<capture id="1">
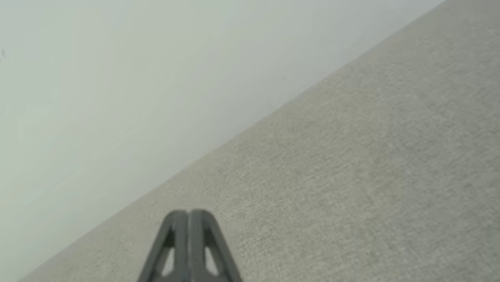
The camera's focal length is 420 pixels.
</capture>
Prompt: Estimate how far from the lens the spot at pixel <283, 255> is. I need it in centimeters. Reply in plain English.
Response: It's about 26.8 cm away.

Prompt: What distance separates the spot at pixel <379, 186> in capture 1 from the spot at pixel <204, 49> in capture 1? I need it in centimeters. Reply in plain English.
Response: Straight line: 40.1 cm.

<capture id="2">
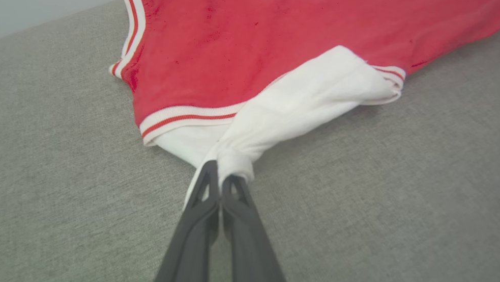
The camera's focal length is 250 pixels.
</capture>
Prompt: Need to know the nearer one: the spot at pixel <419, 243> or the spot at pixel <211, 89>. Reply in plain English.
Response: I'd say the spot at pixel <419, 243>.

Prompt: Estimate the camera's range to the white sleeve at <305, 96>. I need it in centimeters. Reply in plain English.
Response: I'd say 15.2 cm.

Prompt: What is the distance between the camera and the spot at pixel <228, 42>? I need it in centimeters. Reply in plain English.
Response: About 21.8 cm.

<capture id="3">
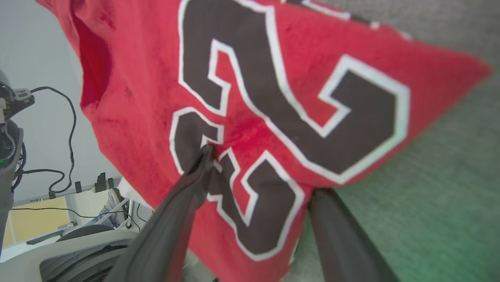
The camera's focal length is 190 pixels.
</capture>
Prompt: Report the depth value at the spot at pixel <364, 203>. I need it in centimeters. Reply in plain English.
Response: The spot at pixel <364, 203> sits about 7.2 cm away.

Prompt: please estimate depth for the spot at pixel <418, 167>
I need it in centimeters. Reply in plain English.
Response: Estimated at 5.8 cm.

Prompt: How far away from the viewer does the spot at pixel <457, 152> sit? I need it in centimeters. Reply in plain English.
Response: Approximately 5.0 cm.

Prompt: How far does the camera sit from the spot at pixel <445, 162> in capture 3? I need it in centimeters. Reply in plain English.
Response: The camera is 5.2 cm from the spot at pixel <445, 162> in capture 3.

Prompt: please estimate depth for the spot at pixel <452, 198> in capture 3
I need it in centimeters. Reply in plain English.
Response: Roughly 5.2 cm from the viewpoint.

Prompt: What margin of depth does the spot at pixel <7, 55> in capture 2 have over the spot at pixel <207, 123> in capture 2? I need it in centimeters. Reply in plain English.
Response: Just about 8.7 cm.

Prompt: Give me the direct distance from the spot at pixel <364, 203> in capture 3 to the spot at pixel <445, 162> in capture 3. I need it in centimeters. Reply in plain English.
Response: I get 2.9 cm.

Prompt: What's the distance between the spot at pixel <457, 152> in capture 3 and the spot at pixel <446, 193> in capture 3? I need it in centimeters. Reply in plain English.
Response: 1.3 cm or so.

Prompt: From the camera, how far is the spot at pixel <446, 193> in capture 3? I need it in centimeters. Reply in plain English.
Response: Around 5.3 cm.

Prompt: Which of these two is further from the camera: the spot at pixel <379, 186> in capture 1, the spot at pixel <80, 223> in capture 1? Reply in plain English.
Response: The spot at pixel <80, 223> in capture 1 sits farther back.

